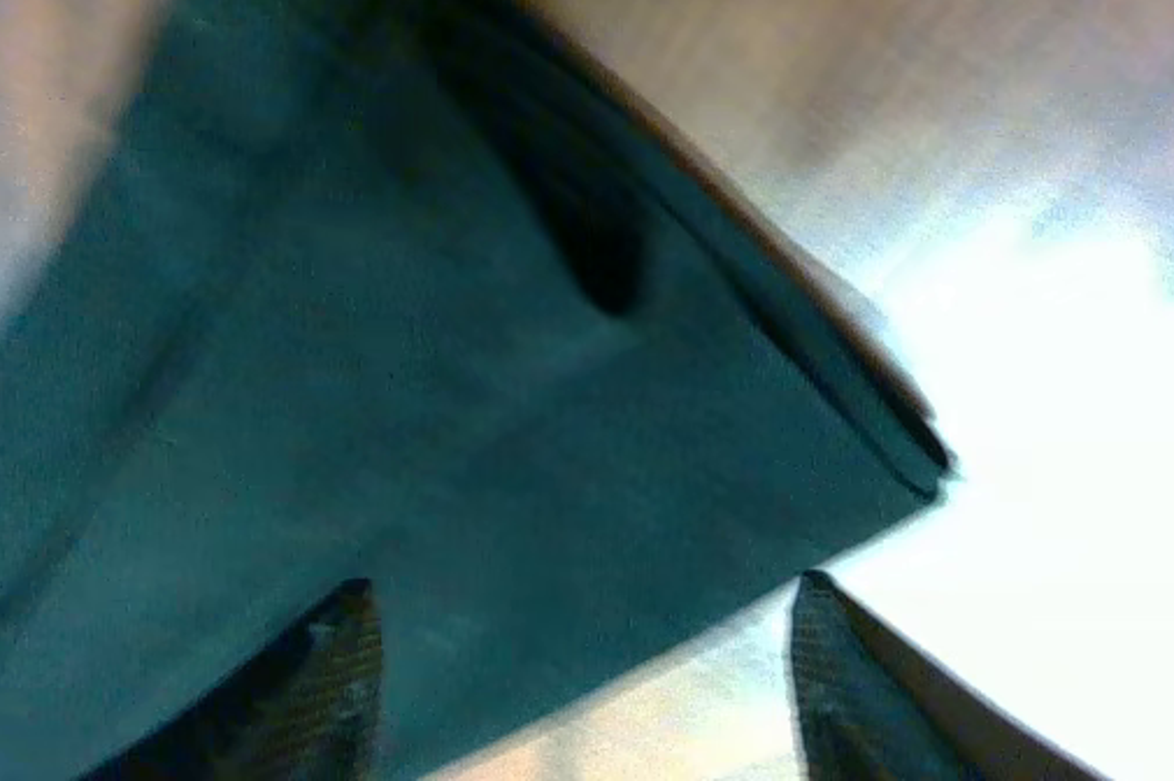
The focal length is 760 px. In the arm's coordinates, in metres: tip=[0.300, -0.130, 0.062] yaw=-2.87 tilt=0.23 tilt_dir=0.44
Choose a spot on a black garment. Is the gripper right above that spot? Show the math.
Black garment: pixel (412, 352)
Going straight down, the gripper lands at: (661, 365)
Error right in the image: about -0.058 m
Error up in the image: about -0.004 m
Image right, in the arm's axes = (cos(yaw), sin(yaw)) = (cos(-2.87), sin(-2.87)) = (-0.963, -0.268)
Image up, in the arm's axes = (-sin(yaw), cos(yaw)) = (0.268, -0.963)
Move = error right * image right + error up * image up = -0.058 * (-0.963, -0.268) + (-0.004) * (0.268, -0.963) = (0.055, 0.019) m
Goal = tip + move = (0.300, -0.130) + (0.055, 0.019) = (0.355, -0.111) m
Distance to move = sqrt(0.055^2 + 0.019^2) = 0.058 m
Lined up (within 0.02 m)? 0.058 >= 0.02, so no
